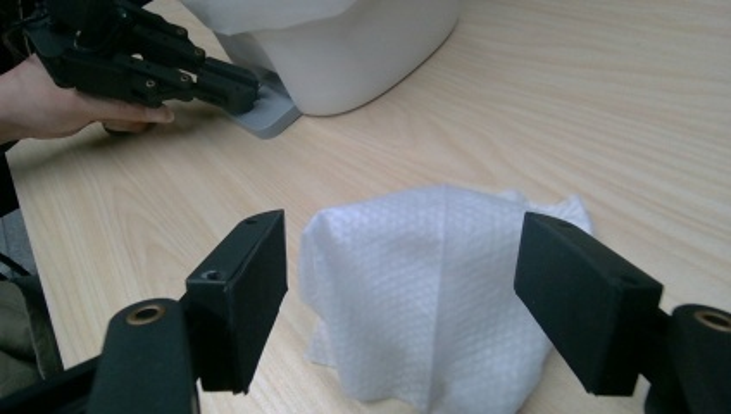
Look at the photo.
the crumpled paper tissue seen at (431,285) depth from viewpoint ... 0.140 m
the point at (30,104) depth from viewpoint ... 0.264 m
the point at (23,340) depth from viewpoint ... 0.320 m
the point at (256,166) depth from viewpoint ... 0.267 m
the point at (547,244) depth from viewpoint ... 0.088 m
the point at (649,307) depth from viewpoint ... 0.066 m
